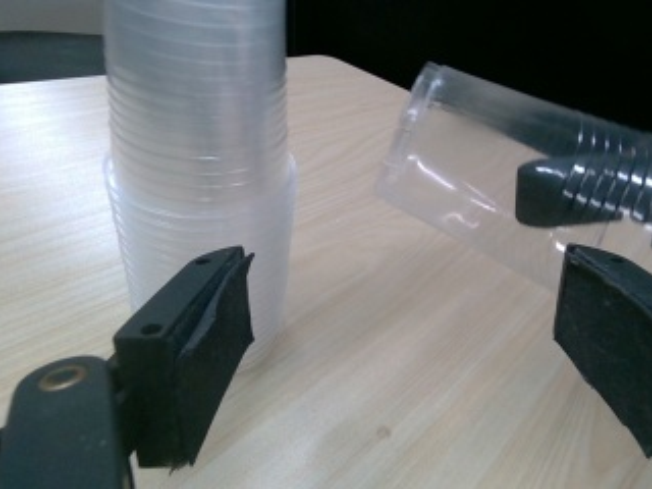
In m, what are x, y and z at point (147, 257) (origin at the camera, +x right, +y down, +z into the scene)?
(-0.066, 0.005, 0.171)

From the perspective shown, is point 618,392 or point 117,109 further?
point 117,109

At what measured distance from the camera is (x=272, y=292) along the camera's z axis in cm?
19.8

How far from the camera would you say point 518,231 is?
16.2 centimetres

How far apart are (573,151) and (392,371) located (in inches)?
5.32

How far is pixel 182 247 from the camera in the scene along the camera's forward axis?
6.37 inches

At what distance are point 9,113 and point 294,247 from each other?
0.272 metres

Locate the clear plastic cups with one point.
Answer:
[196,153]

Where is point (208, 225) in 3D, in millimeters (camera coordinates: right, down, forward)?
(-40, -7, 156)

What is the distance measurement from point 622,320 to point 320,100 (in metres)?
0.470

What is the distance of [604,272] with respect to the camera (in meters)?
0.083

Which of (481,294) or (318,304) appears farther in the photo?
(481,294)

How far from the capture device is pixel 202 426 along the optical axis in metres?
0.082

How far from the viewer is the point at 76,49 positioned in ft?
3.669

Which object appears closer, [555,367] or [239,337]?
[239,337]

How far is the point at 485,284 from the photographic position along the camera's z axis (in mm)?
288

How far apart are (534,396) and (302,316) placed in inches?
5.12

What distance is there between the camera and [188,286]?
0.281ft
